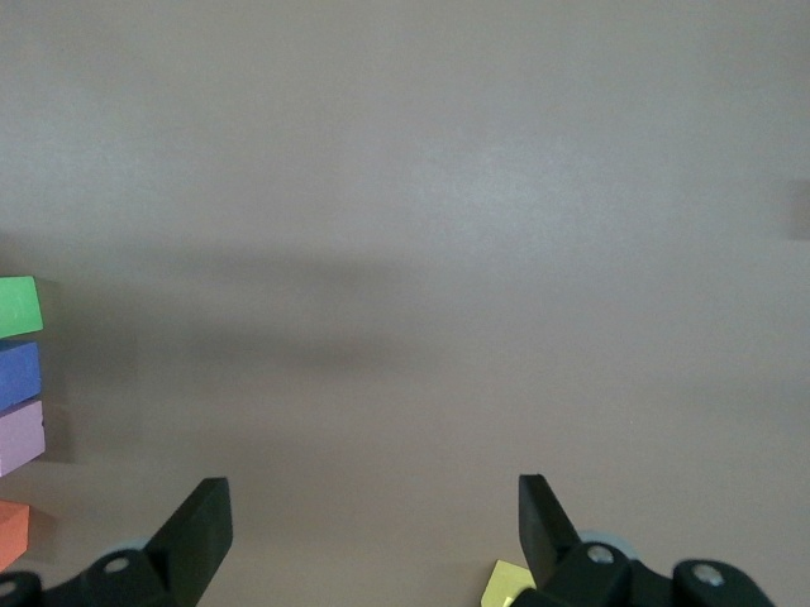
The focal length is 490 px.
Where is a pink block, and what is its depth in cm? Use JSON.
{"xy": [20, 420], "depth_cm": 51.7}
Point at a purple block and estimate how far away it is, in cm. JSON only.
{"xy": [20, 382], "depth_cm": 51.7}
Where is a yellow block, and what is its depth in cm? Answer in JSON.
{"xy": [510, 578], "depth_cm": 54.7}
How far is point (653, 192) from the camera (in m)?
0.489
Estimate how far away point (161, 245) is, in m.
0.513
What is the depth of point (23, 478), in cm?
56.0
